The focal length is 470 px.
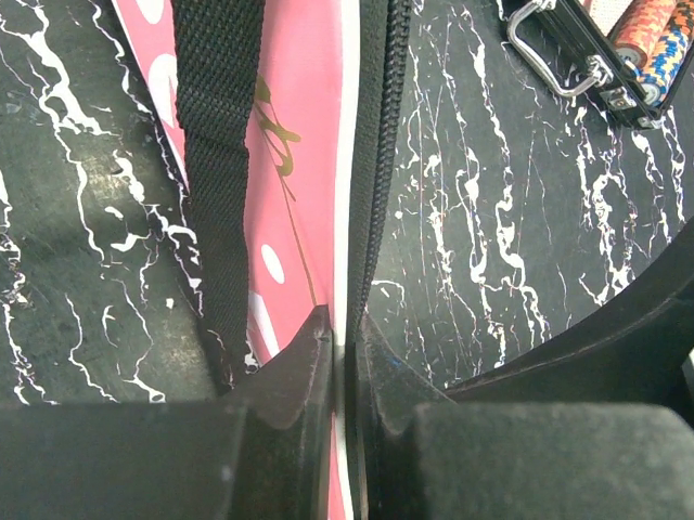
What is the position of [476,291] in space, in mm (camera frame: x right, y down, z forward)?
(120, 30, 434)

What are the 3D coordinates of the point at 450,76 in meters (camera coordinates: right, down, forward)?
(0.088, -0.155, 0.397)

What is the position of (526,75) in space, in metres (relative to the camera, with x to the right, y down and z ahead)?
(0.166, -0.171, 0.434)

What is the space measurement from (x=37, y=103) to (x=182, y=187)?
0.093 m

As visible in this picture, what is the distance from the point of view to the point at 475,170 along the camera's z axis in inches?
16.52

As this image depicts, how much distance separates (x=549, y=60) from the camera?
444 mm

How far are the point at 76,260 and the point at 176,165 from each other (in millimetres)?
86

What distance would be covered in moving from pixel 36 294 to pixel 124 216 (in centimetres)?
6.9

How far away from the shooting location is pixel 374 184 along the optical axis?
0.426ft

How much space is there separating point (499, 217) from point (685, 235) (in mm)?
307

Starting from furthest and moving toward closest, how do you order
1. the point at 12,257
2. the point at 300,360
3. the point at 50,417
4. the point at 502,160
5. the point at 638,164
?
1. the point at 638,164
2. the point at 502,160
3. the point at 12,257
4. the point at 300,360
5. the point at 50,417

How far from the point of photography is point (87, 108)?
284 millimetres

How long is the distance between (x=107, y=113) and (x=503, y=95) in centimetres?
32.5

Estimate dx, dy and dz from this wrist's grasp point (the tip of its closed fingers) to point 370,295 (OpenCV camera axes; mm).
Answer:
(20, 10, 236)

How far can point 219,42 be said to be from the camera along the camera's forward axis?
15.8cm

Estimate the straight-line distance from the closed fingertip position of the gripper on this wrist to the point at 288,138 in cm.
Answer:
6.3

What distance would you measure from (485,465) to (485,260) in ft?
1.383

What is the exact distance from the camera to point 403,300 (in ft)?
1.311

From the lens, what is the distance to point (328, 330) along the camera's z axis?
12.2 cm

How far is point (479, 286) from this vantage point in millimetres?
435

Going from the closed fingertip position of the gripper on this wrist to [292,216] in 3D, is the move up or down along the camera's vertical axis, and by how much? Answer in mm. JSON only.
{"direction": "up", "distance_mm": 35}

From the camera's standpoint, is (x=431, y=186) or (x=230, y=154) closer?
(x=230, y=154)

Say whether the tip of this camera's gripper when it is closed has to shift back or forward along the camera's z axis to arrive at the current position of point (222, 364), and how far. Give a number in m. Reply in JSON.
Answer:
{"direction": "forward", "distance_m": 0.187}

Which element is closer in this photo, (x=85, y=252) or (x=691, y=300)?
(x=691, y=300)

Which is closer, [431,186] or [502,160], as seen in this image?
[431,186]

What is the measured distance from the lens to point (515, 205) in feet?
1.460

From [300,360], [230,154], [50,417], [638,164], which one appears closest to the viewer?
[50,417]
